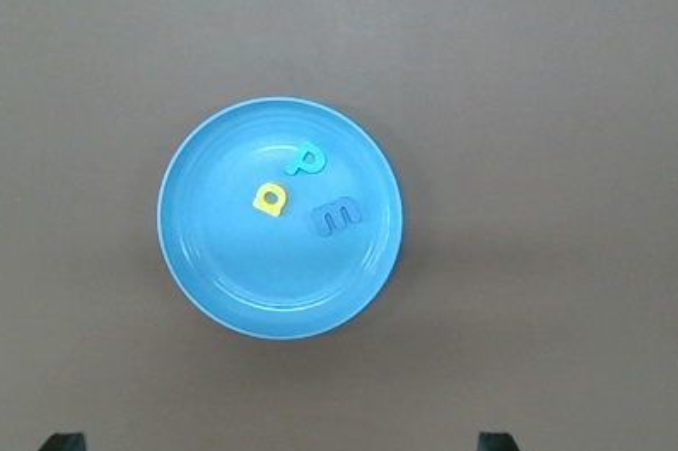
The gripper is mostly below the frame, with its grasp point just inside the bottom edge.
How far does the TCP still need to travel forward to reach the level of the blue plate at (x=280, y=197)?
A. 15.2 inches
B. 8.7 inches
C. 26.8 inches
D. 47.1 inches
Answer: A
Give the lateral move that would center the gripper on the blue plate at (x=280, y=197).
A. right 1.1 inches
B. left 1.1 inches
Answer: B
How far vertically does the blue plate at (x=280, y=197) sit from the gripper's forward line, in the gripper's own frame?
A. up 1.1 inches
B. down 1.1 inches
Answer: A
